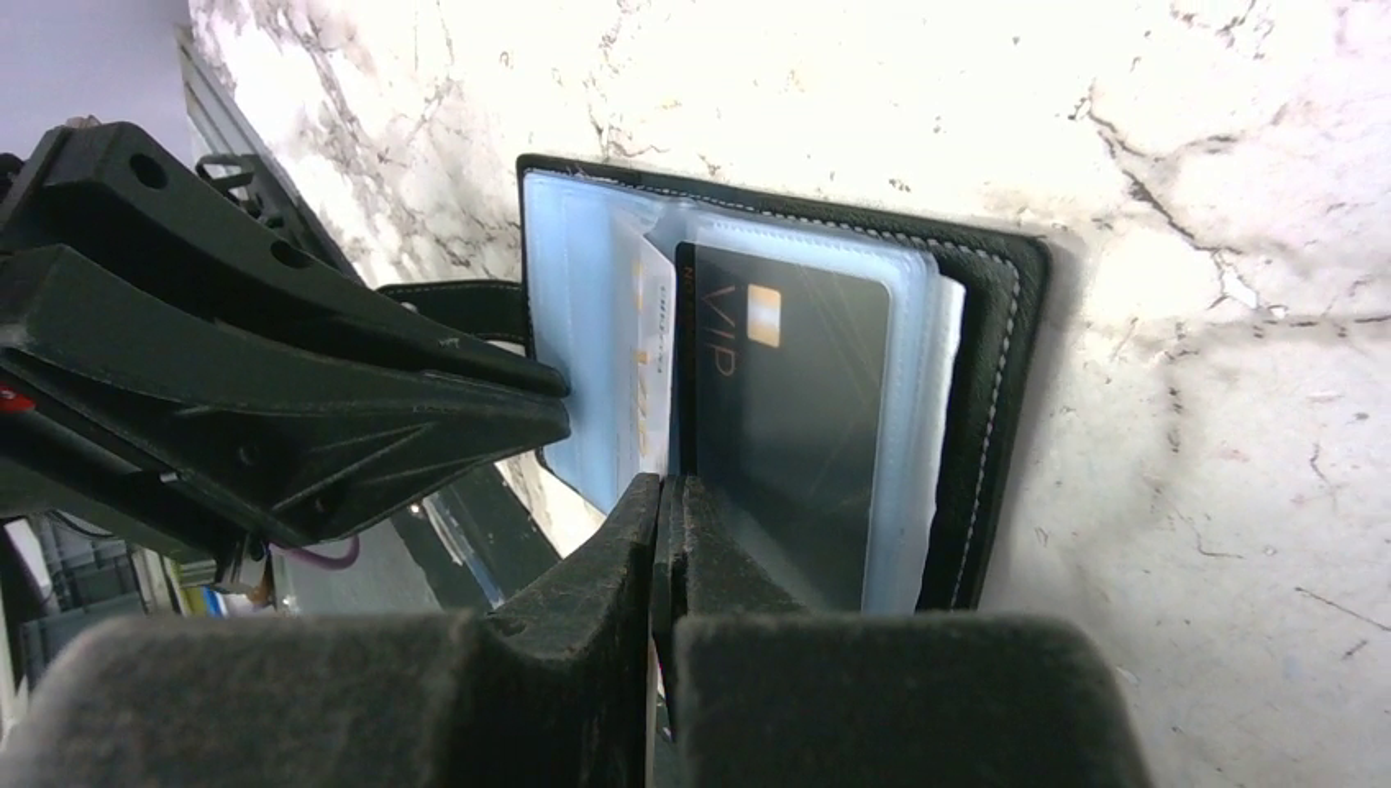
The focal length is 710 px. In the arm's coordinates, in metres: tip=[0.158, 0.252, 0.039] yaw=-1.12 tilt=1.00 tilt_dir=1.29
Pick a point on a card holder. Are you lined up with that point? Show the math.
Card holder: at (601, 209)
Where the gripper would land if lowered straight down: (737, 463)
Error right in the image: about -0.048 m
Error up in the image: about 0.055 m
Image right, in the arm's axes = (cos(yaw), sin(yaw)) = (cos(-1.12), sin(-1.12)) = (0.436, -0.900)
Image up, in the arm's axes = (-sin(yaw), cos(yaw)) = (0.900, 0.436)
Move = error right * image right + error up * image up = -0.048 * (0.436, -0.900) + 0.055 * (0.900, 0.436) = (0.029, 0.067) m
Goal = tip + move = (0.158, 0.252) + (0.029, 0.067) = (0.187, 0.319) m
Distance to move = sqrt(0.029^2 + 0.067^2) = 0.073 m
Lined up (within 0.02 m)? 0.073 >= 0.02, so no
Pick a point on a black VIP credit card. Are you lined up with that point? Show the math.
Black VIP credit card: at (779, 320)
Where the gripper would land if lowered straight down: (737, 463)
Error right in the image: about 0.014 m
Error up in the image: about 0.036 m
Image right, in the arm's axes = (cos(yaw), sin(yaw)) = (cos(-1.12), sin(-1.12)) = (0.436, -0.900)
Image up, in the arm's axes = (-sin(yaw), cos(yaw)) = (0.900, 0.436)
Move = error right * image right + error up * image up = 0.014 * (0.436, -0.900) + 0.036 * (0.900, 0.436) = (0.039, 0.003) m
Goal = tip + move = (0.158, 0.252) + (0.039, 0.003) = (0.197, 0.255) m
Distance to move = sqrt(0.039^2 + 0.003^2) = 0.039 m
Lined up (within 0.02 m)? 0.039 >= 0.02, so no
